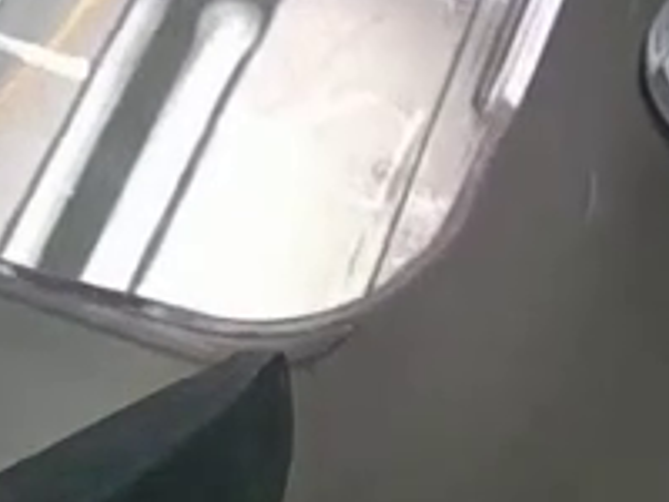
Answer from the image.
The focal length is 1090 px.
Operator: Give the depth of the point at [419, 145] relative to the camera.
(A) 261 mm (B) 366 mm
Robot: A
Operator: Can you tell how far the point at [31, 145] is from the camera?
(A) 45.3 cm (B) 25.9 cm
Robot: B
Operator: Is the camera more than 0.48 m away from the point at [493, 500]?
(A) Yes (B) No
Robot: B
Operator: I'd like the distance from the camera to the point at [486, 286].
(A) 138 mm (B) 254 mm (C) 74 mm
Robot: B
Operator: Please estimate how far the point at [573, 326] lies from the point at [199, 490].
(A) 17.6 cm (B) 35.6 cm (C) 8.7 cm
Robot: A
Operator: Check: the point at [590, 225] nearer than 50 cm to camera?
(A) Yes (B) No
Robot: A
